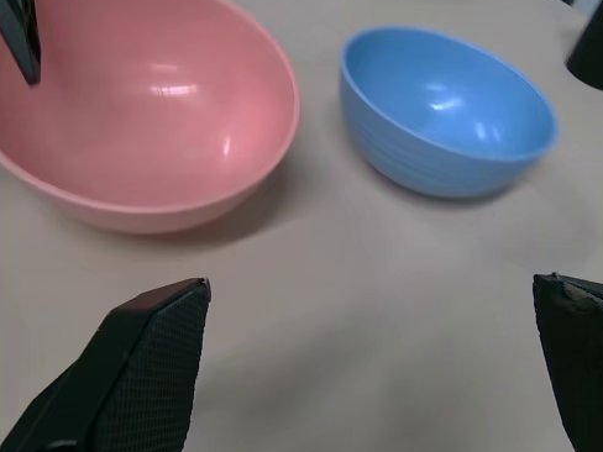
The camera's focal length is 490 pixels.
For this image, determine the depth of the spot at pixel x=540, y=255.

About 28.9 centimetres.

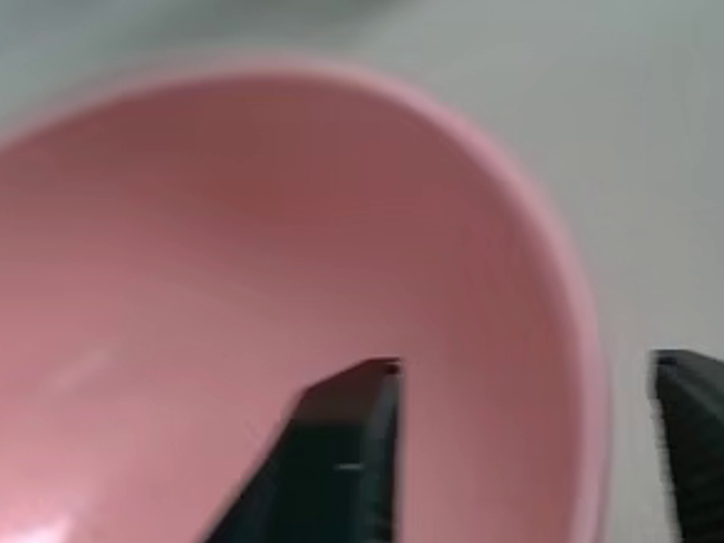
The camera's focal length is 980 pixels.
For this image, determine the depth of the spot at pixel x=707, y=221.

About 18.0 centimetres.

